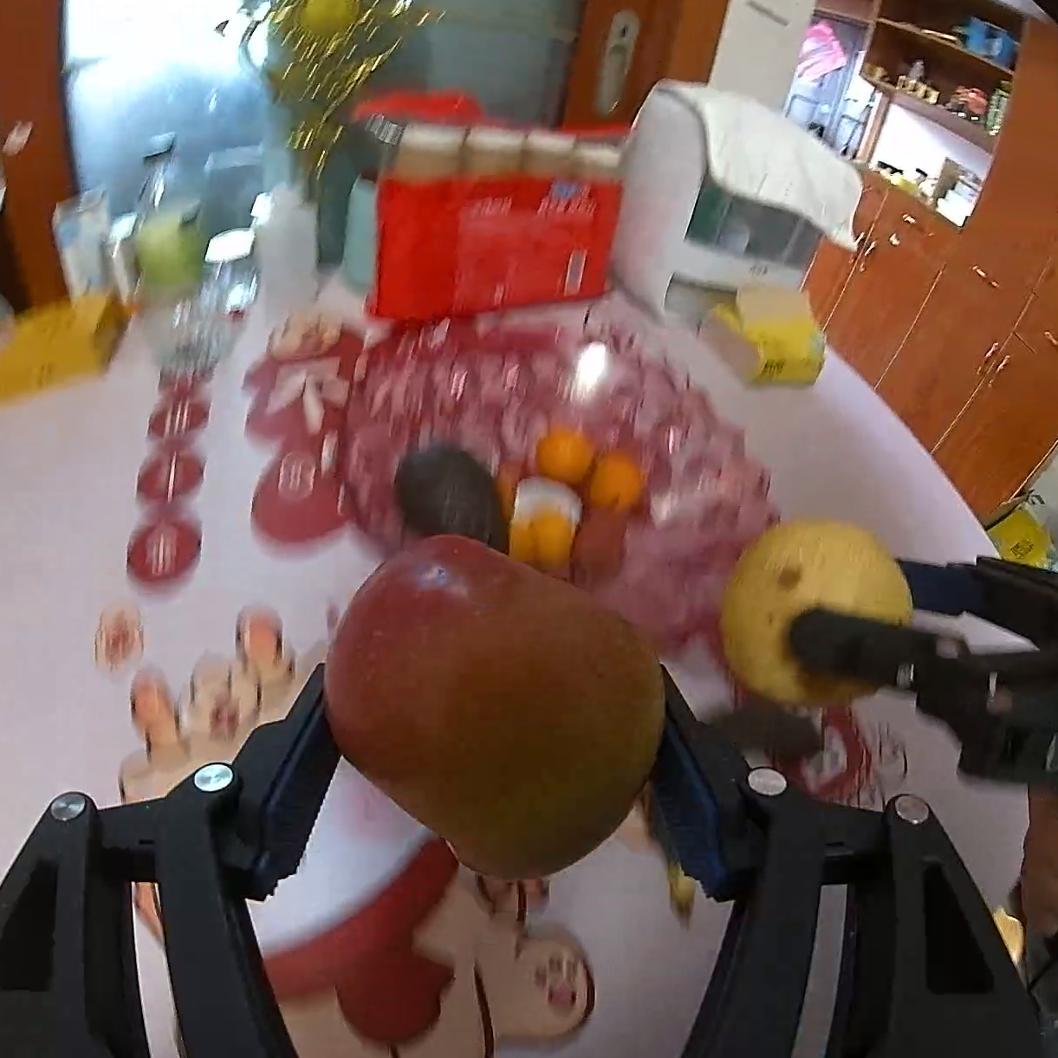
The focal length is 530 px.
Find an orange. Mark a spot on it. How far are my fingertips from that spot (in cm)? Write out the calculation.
Where the fingertips would meet: pixel (481, 678), depth ≈ 13.1 cm
Orange: pixel (565, 454), depth ≈ 35.6 cm
Forward = object depth − fingertip depth = 35.6 − 13.1 = 22.5 cm
Right of the fingertips ≈ 5.6 cm
Down from the fingertips ≈ -9.2 cm
Straight-line distance = √(forward² + right² + down²) = √(22.5² + 5.6² + (-9.2)²) = 24.9 cm
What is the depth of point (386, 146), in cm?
36.0
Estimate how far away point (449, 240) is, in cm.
43.0
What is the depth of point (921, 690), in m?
0.096
